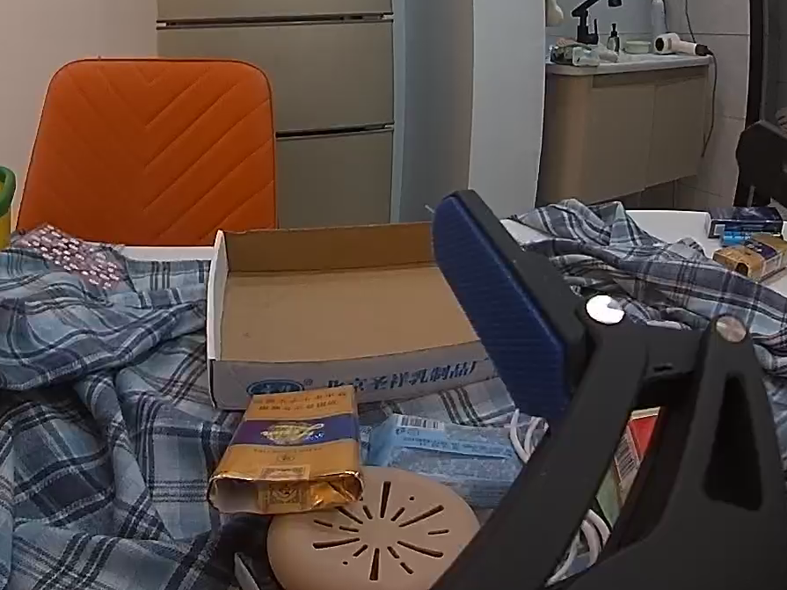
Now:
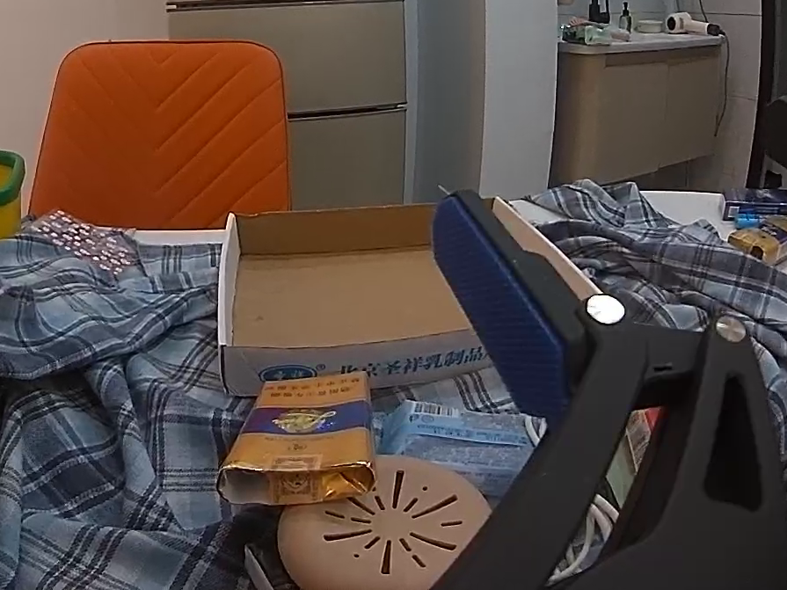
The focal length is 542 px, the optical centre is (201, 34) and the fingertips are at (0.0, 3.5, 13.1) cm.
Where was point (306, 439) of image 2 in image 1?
[295, 450]
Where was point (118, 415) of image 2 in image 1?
[108, 427]
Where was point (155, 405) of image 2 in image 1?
[144, 418]
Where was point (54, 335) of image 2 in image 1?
[45, 347]
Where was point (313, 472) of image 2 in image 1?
[302, 482]
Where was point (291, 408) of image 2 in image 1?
[280, 420]
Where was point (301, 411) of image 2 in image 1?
[289, 423]
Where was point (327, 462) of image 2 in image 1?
[315, 472]
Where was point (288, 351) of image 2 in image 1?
[276, 365]
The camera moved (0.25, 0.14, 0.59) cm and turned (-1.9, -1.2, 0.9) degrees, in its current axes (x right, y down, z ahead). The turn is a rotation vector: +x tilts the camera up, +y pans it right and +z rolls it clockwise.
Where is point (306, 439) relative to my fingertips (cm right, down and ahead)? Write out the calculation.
In image 1: (295, 450)
Lens distortion: too large to triangulate
Depth by eye ~ 16.4 cm
Right of the camera ~ 4.1 cm
Down from the camera ~ 15.7 cm
From the fingertips = (right, down, depth) - fingertips = (4.1, 15.7, 16.4) - (0.0, 3.5, 13.1) = (4.1, 12.2, 3.3) cm
Between the fingers? no
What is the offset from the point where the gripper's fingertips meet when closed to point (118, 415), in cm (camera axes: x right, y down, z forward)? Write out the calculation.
In image 1: (108, 427)
Lens distortion: too large to triangulate
Depth by eye ~ 21.7 cm
Right of the camera ~ -4.1 cm
Down from the camera ~ 18.8 cm
From the fingertips = (right, down, depth) - fingertips = (-4.1, 18.8, 21.7) - (0.0, 3.5, 13.1) = (-4.1, 15.3, 8.6) cm
Between the fingers? no
